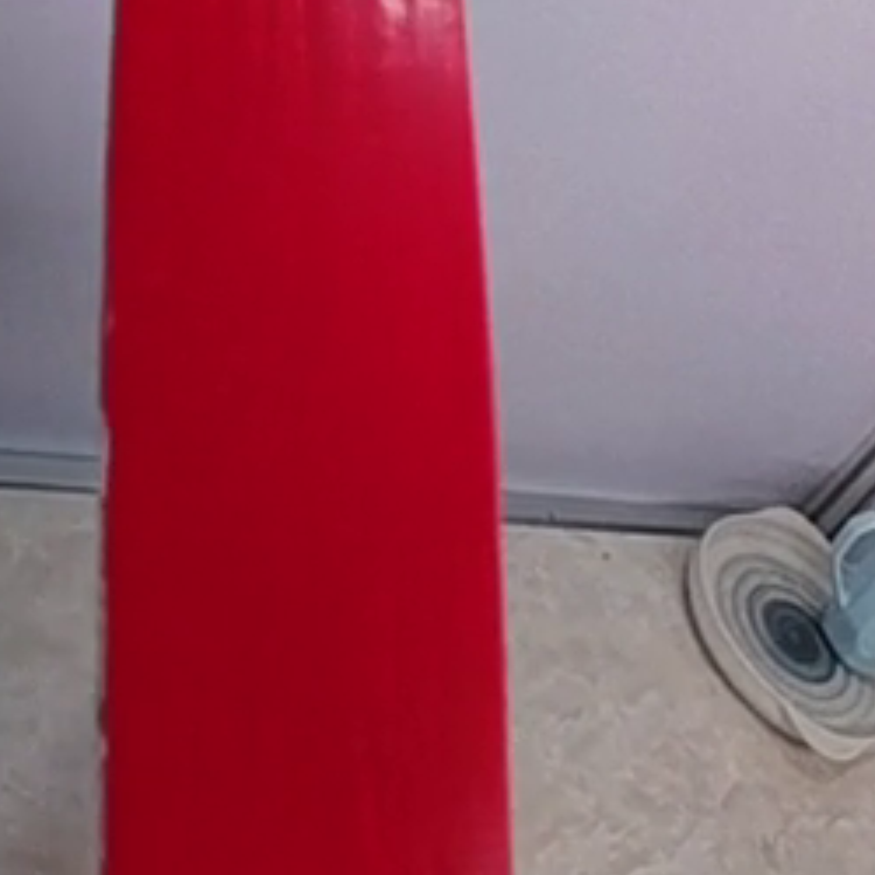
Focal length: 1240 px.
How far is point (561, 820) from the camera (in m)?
0.605
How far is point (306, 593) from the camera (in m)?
0.062
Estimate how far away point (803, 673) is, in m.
0.750
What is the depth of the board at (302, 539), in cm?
6.3
